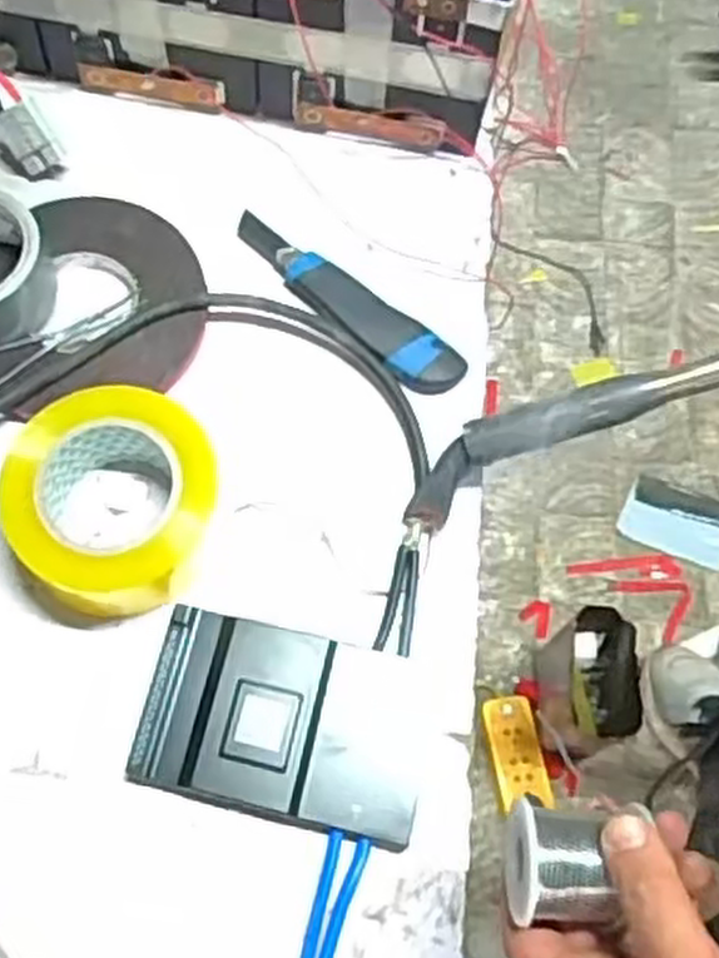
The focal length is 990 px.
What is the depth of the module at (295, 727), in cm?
56.3
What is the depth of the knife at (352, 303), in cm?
67.4
